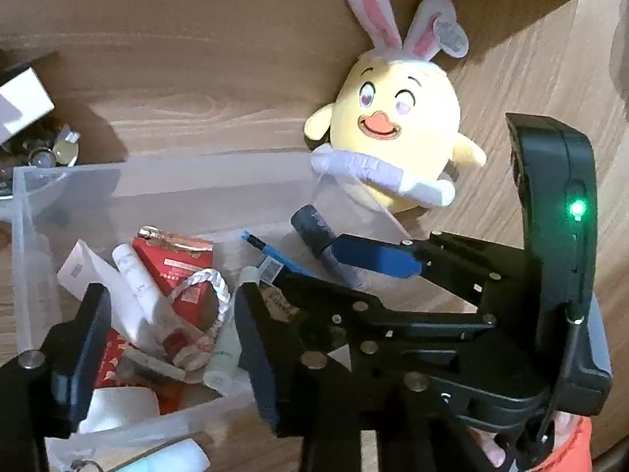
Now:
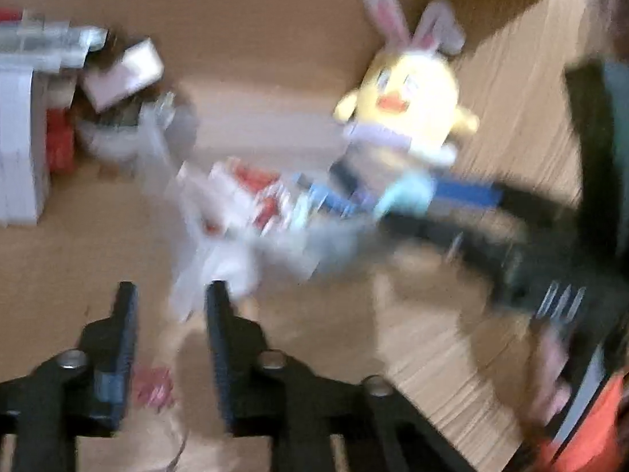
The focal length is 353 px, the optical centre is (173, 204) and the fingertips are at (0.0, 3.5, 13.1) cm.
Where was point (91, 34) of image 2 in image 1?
out of view
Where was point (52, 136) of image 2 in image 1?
out of view
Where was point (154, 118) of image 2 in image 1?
[24, 180]
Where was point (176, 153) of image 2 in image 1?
[63, 217]
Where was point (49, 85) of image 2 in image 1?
out of view
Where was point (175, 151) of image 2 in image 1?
[61, 215]
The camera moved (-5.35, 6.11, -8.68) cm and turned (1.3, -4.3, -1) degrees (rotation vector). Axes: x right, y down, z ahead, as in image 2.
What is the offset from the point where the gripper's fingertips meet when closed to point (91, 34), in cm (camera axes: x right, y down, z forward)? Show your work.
In image 1: out of view, so can't triangulate
Depth by eye: about 25.3 cm
Right of the camera: about -6.6 cm
Down from the camera: about -13.5 cm
From the fingertips = (right, down, depth) - fingertips = (-6.6, -13.5, 25.3) - (0.0, 3.5, 13.1) = (-6.6, -17.0, 12.2) cm
Between the fingers? no
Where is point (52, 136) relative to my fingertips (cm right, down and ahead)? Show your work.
In image 1: out of view, so can't triangulate
Depth by eye: about 29.4 cm
Right of the camera: about -10.6 cm
Down from the camera: about -6.0 cm
From the fingertips = (right, down, depth) - fingertips = (-10.6, -6.0, 29.4) - (0.0, 3.5, 13.1) = (-10.6, -9.5, 16.3) cm
Between the fingers? no
